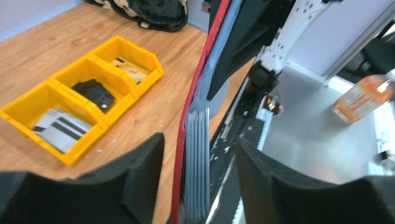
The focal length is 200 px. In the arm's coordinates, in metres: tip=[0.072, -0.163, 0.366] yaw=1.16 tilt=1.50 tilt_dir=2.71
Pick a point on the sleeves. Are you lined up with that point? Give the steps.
Sleeves: at (198, 154)
Spot straight below the gripper: (199, 139)
Gap right in the image: about -0.003 m
Gap up in the image: about -0.016 m
Image right, in the arm's axes = (cos(yaw), sin(yaw)) = (cos(1.16), sin(1.16)) = (0.399, 0.917)
Image up, in the arm's axes = (-sin(yaw), cos(yaw)) = (-0.917, 0.399)
Move = gap right * image right + gap up * image up = -0.003 * (0.399, 0.917) + (-0.016) * (-0.917, 0.399) = (0.013, -0.009) m
New position = tip + move = (0.072, -0.163) + (0.013, -0.009) = (0.085, -0.172) m
Length of the move = sqrt(0.013^2 + (-0.009)^2) = 0.016 m
Lined up (within 0.02 m)? 0.016 < 0.02, so yes
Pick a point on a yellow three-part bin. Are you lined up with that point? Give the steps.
Yellow three-part bin: at (86, 142)
Spot straight below the gripper: (199, 139)
Gap right in the image: about -0.207 m
Gap up in the image: about 0.135 m
Image right, in the arm's axes = (cos(yaw), sin(yaw)) = (cos(1.16), sin(1.16)) = (0.399, 0.917)
Image up, in the arm's axes = (-sin(yaw), cos(yaw)) = (-0.917, 0.399)
Move = gap right * image right + gap up * image up = -0.207 * (0.399, 0.917) + 0.135 * (-0.917, 0.399) = (-0.206, -0.136) m
New position = tip + move = (0.072, -0.163) + (-0.206, -0.136) = (-0.134, -0.299) m
Length of the move = sqrt((-0.206)^2 + (-0.136)^2) = 0.247 m
Lined up (within 0.02 m)? 0.247 >= 0.02, so no
